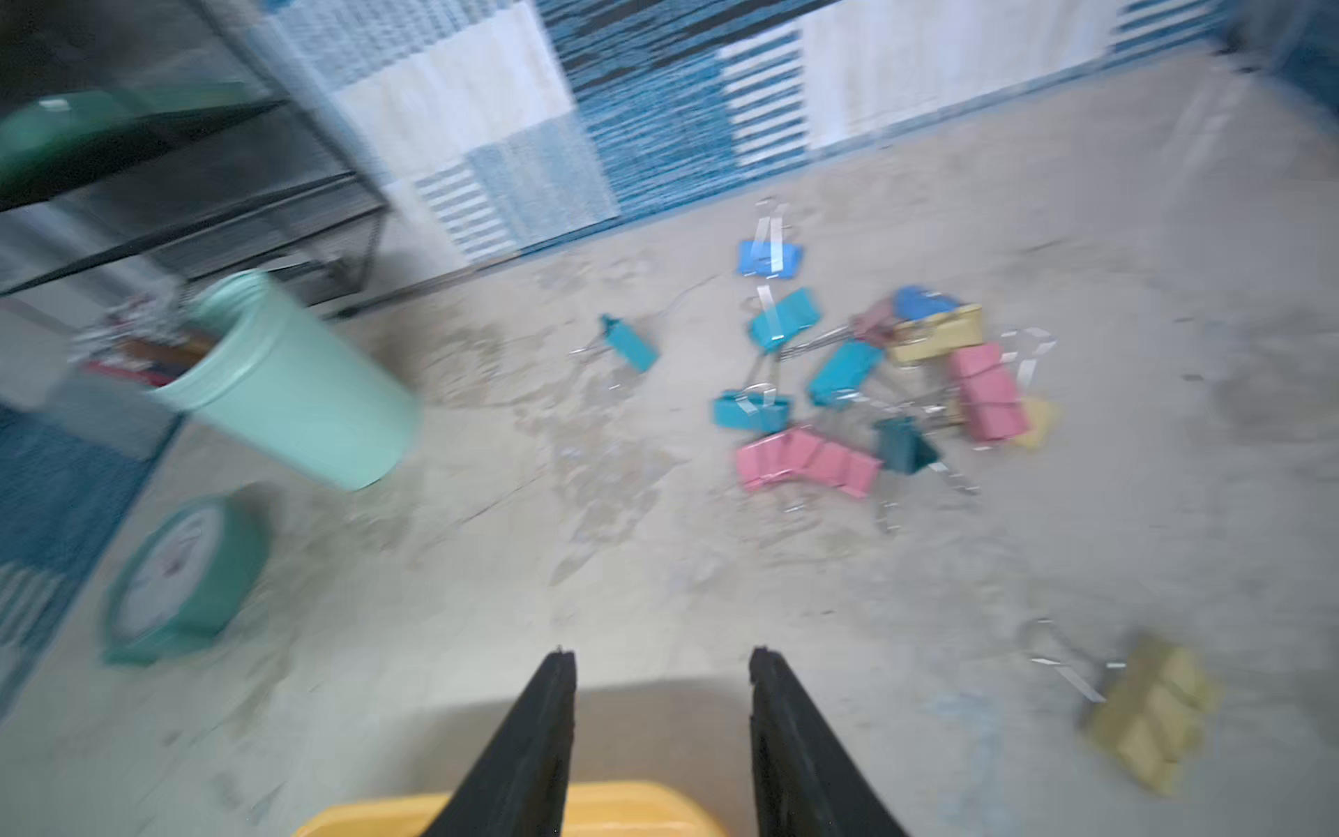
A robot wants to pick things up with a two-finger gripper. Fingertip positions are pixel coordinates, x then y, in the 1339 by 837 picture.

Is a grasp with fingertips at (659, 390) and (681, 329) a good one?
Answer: No

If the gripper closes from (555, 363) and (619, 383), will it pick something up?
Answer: No

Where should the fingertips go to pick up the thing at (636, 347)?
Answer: [[594, 344], [666, 356]]

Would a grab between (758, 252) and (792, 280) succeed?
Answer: No

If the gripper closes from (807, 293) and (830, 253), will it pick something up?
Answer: No

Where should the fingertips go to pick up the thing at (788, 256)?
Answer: [[725, 261], [816, 268]]

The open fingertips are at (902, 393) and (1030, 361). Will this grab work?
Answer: Yes

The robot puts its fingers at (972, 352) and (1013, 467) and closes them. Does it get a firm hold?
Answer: No

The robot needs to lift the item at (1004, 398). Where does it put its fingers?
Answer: [[923, 384], [1069, 430]]

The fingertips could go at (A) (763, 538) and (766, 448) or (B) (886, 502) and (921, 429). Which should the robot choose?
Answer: B

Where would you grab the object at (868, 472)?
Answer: [[805, 504], [817, 431]]

